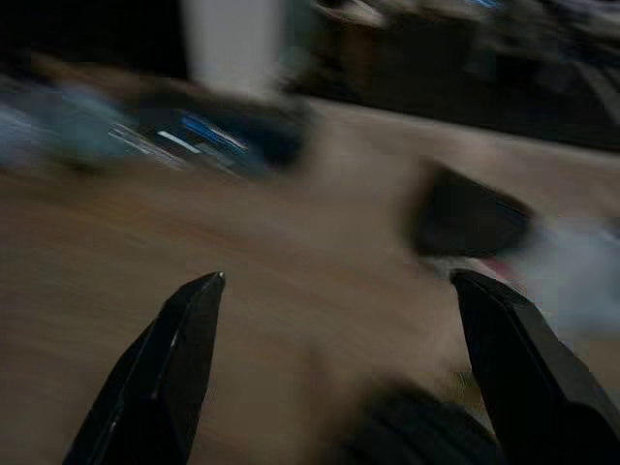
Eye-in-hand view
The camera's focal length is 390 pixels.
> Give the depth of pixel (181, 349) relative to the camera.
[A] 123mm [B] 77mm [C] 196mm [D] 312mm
[B]
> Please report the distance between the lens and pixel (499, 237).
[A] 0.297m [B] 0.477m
[A]
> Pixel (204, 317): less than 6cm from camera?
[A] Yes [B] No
[B]
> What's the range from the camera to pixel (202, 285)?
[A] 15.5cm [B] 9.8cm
[B]
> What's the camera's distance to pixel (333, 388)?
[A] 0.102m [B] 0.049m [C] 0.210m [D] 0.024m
[C]
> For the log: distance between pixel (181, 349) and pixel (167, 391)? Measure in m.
0.010m
